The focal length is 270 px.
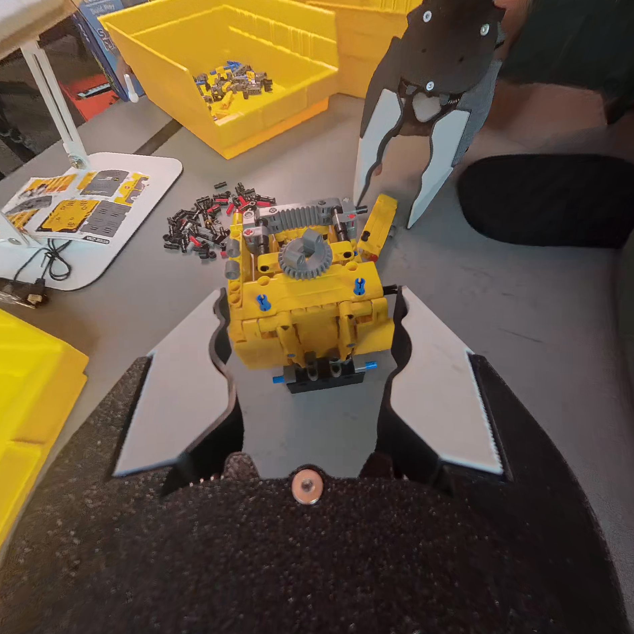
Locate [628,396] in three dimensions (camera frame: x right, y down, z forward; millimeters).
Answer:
(223, 57, 194)

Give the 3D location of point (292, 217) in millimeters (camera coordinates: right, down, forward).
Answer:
(-16, -65, 177)

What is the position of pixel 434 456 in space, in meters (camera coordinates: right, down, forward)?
(0.027, 0.032, 0.062)

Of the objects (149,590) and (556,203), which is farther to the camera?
(556,203)

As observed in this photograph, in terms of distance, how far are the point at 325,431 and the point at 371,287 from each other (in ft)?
0.384

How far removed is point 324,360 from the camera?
17.3cm

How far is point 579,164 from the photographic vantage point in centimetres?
29.1

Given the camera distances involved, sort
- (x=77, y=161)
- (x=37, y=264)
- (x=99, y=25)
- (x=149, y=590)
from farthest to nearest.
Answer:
(x=99, y=25) > (x=77, y=161) > (x=37, y=264) > (x=149, y=590)

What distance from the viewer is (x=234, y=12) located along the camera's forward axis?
1.477ft

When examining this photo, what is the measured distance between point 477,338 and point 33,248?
0.466 metres

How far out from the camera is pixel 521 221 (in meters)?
0.258

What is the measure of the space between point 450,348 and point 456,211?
26.2cm

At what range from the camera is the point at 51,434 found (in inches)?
7.51

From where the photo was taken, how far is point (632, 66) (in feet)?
0.822

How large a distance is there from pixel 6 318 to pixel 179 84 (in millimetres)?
313

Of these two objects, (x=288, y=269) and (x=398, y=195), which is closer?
(x=288, y=269)

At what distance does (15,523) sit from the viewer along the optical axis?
182 mm

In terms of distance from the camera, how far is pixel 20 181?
38.0 centimetres

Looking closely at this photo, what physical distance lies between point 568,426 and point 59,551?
0.262 m

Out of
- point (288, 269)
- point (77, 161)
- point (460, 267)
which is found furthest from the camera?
point (77, 161)

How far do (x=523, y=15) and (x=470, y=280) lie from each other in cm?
22.4

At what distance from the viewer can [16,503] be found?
16.6cm
